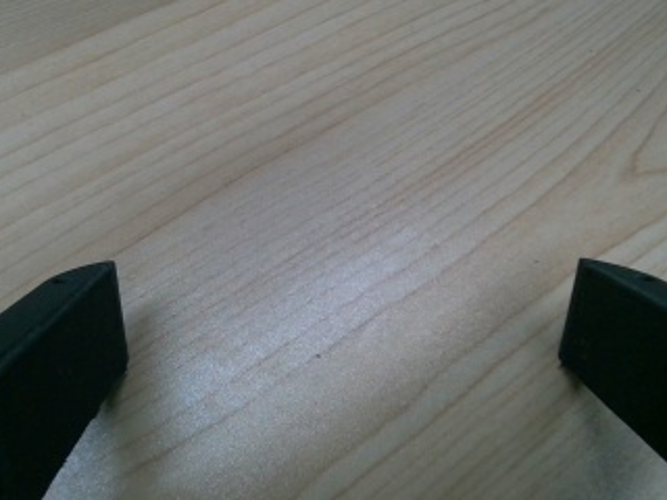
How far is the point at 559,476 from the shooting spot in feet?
0.342

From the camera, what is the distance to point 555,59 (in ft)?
0.543

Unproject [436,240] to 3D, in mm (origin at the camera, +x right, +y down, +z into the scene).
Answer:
(28, -3, 129)

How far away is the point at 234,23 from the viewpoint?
0.166 m

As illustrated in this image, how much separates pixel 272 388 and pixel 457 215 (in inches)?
2.80

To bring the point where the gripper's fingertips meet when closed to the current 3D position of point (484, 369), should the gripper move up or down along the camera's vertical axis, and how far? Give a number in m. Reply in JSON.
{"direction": "down", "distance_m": 0.027}

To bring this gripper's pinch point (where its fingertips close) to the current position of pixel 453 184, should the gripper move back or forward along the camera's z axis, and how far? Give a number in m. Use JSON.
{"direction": "forward", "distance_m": 0.026}

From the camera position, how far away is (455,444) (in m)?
0.105

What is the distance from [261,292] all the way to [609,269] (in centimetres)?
7.6

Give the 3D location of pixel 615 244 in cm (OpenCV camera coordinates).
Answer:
(7.8, -0.1, 13.3)

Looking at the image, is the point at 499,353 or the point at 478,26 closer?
the point at 499,353

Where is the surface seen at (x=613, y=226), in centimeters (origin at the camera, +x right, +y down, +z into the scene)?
(7.9, -0.7, 13.6)

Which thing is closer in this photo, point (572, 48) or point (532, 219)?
point (532, 219)

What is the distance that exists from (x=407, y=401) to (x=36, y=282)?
100 millimetres

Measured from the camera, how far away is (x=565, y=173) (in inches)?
5.63

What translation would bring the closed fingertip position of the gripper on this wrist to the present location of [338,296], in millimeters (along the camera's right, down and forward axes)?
(1, 10, 7)

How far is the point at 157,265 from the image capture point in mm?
119

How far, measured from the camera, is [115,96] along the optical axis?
146 millimetres

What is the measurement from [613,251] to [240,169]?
0.355 feet

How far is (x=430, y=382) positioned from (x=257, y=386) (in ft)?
0.136

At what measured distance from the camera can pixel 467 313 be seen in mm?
120

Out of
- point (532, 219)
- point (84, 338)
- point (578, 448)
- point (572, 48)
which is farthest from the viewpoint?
point (572, 48)

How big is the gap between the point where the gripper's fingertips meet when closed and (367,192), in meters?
0.031

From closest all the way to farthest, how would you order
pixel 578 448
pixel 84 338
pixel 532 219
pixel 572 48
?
pixel 84 338 → pixel 578 448 → pixel 532 219 → pixel 572 48

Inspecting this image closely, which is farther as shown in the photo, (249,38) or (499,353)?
(249,38)

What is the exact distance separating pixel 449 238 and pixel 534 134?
0.050 metres

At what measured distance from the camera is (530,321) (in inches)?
4.74
